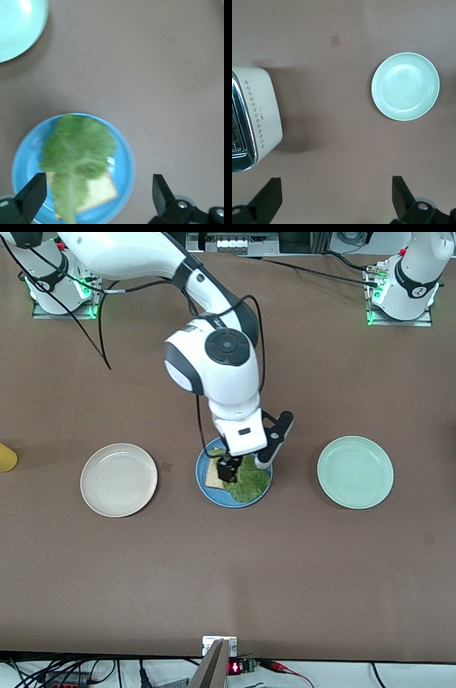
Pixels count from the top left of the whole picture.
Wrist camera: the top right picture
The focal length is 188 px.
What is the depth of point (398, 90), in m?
0.569
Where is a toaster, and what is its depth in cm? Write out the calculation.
Location: (257, 113)
Endpoints: (238, 66), (238, 172)
Size in pixels = 172 - 66 = 106 px
Physical size ~ 24.5 cm
Depth = focal length * physical size / size in pixels = 188 * 24.5 / 106 = 43.5 cm
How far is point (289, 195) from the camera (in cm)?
65.4
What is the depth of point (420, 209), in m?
0.102
